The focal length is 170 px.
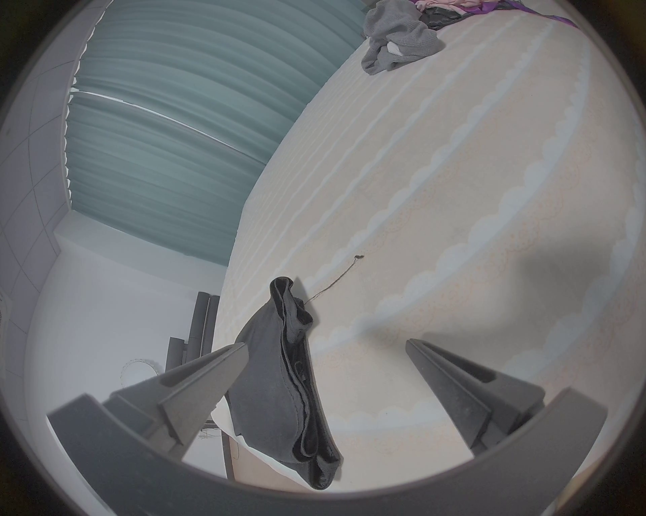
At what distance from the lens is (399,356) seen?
0.105 m

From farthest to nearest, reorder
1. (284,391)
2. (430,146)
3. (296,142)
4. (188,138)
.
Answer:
(188,138) → (296,142) → (284,391) → (430,146)

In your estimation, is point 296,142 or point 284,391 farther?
point 296,142

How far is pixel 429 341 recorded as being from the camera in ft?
0.308

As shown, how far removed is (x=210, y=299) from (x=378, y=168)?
238.3 centimetres

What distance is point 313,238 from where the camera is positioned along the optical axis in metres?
0.247

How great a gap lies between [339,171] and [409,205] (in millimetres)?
150

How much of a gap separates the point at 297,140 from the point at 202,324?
210.5cm

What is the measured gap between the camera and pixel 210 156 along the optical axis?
122.3 cm

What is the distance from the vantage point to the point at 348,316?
0.506 ft

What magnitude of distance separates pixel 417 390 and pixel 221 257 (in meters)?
2.526

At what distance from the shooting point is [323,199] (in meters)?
0.259

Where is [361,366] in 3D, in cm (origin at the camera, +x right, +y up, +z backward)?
(3.1, -8.6, -12.5)

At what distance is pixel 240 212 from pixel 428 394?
1.977 meters

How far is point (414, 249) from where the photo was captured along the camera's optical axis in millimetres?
124

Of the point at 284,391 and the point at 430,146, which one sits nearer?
the point at 430,146

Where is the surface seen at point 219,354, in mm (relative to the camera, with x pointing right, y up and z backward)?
(-51, -47, -72)

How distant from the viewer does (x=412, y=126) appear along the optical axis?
15.5 centimetres

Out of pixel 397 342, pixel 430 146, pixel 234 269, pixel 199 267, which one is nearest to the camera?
pixel 397 342

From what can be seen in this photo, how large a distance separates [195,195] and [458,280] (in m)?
2.021

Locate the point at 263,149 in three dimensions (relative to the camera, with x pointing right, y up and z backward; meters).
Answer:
(-0.499, 0.929, -1.297)

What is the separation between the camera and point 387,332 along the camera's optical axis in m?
0.119

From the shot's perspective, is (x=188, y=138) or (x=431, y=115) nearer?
(x=431, y=115)
